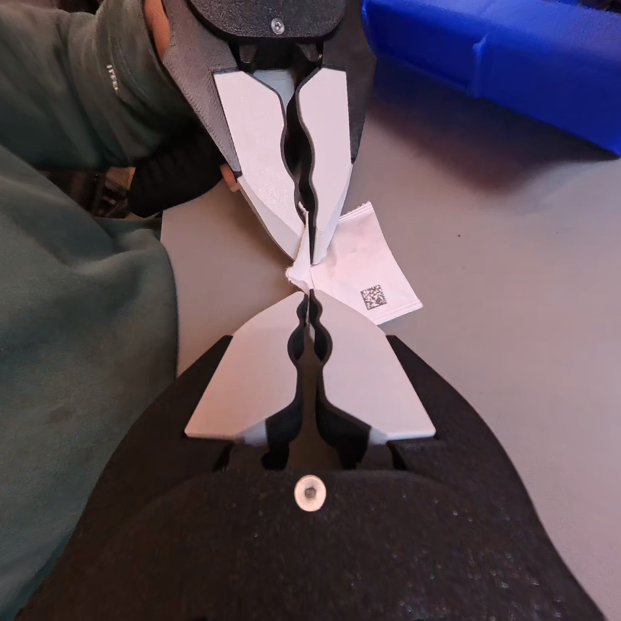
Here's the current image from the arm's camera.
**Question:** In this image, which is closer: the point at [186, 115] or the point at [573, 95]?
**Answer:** the point at [573, 95]

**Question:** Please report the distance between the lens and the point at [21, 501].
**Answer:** 14.1 cm

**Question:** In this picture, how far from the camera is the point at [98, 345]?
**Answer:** 19.3 cm

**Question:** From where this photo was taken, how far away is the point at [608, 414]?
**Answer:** 9.2 cm

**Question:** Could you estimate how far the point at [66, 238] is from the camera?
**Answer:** 20.4 cm

